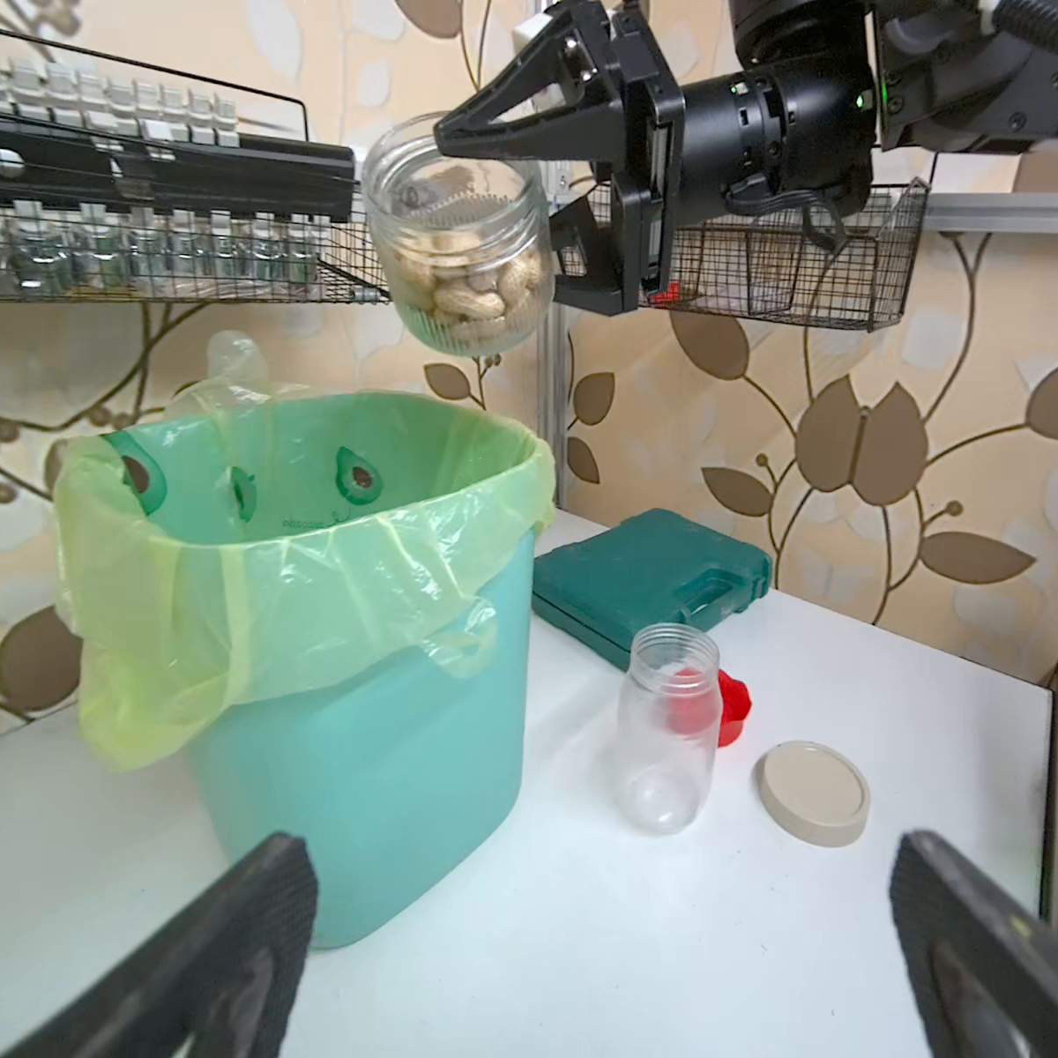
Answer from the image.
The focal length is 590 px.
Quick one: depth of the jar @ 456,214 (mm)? Roughly 267 mm from the viewpoint.
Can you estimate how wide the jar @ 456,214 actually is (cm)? roughly 8.2 cm
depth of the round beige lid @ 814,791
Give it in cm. About 44.8 cm from the camera.
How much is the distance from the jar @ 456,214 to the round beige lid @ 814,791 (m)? 0.432 m or so.
